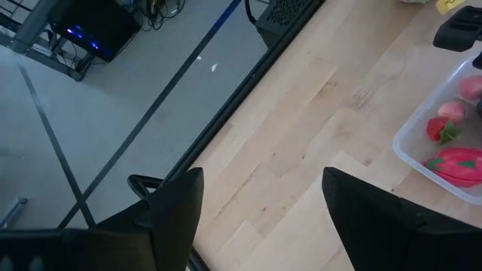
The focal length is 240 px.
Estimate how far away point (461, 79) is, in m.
0.328
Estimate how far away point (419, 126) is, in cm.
34.0
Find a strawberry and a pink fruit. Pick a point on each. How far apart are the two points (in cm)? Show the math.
Strawberry: pixel (442, 131), depth ≈ 31.3 cm
Pink fruit: pixel (469, 86), depth ≈ 32.5 cm
Offset in the image plane ≈ 7.6 cm
Depth offset = 32.5 - 31.3 = 1.2 cm
Straight-line distance = sqrt(offset in the image plane^2 + depth offset^2) = sqrt(7.6^2 + 1.2^2) = 7.7 cm
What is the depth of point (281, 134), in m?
0.442
